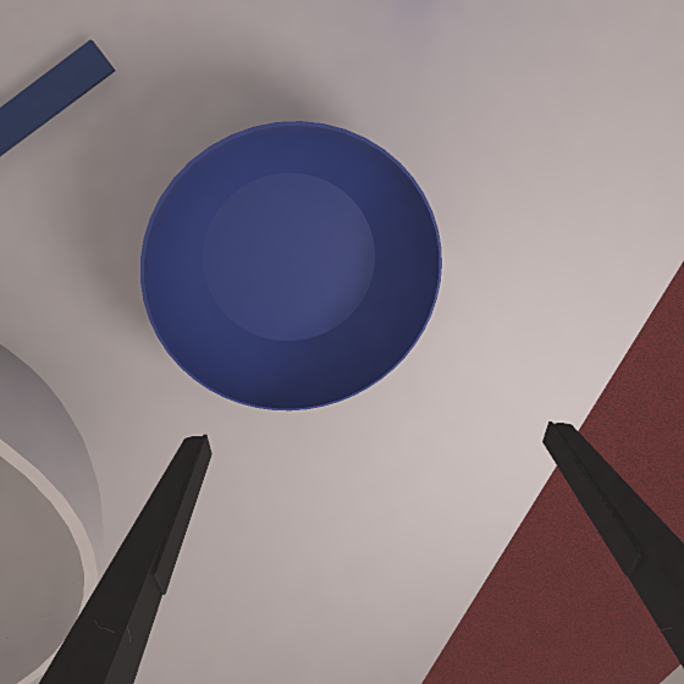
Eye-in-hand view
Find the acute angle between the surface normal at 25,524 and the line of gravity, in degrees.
approx. 54°
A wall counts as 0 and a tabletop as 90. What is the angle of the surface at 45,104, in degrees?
approx. 90°
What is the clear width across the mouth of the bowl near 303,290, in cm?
approx. 13.2 centimetres
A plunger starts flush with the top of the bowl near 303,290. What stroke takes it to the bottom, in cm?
approx. 3.8 centimetres
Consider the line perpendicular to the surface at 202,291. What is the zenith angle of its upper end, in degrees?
approx. 43°
